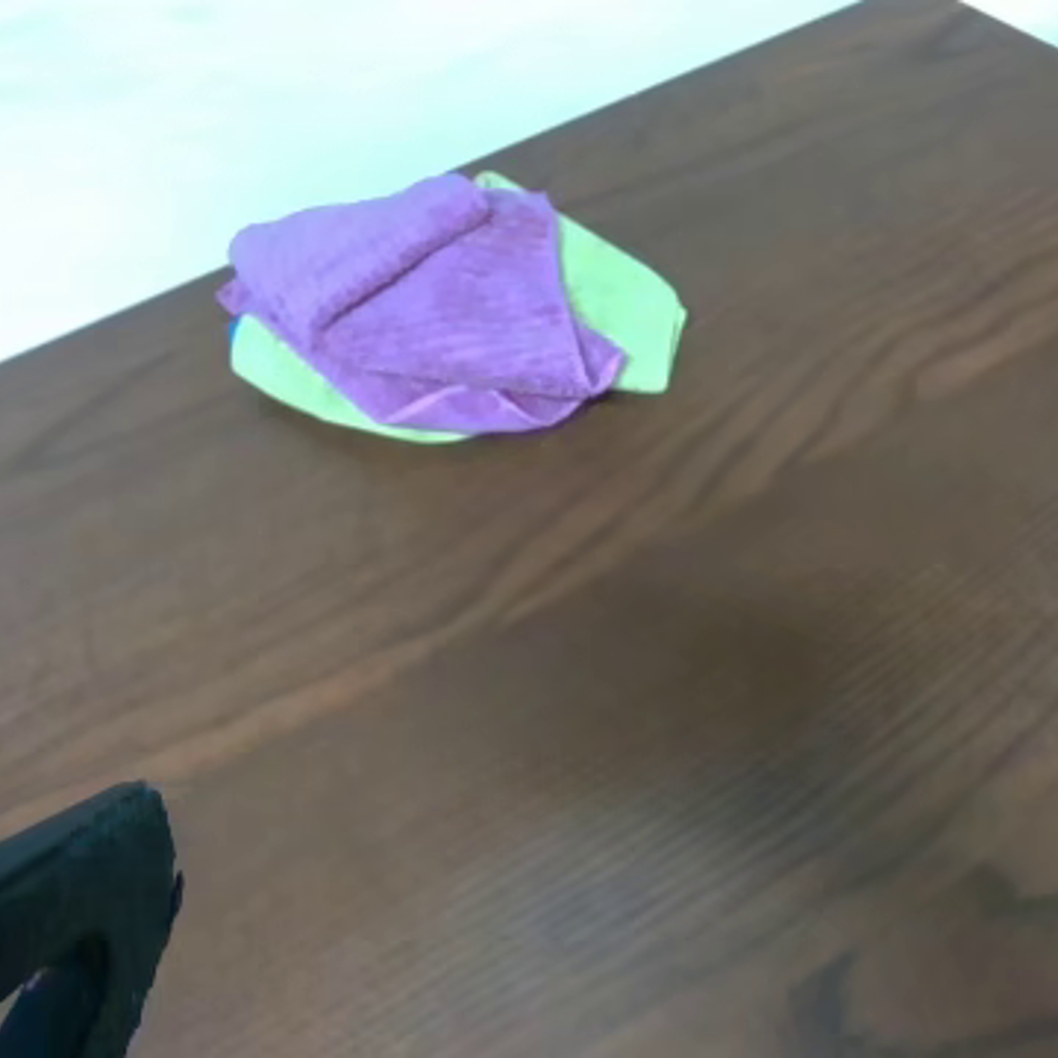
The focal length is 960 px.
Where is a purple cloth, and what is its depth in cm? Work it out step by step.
Location: (404, 283)
Endpoints: (387, 199), (446, 429)
Apparent size = sqrt((446 - 387)^2 + (429 - 199)^2) = 237 px
Real size ≈ 12.2 cm
Distance from the camera = focal length * real size / apparent size = 960 * 12.2 / 237 = 49.4 cm
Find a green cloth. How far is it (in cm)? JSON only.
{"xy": [624, 304], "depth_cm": 48.4}
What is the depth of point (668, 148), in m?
0.617
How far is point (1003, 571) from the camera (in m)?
0.391
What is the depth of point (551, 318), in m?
0.450
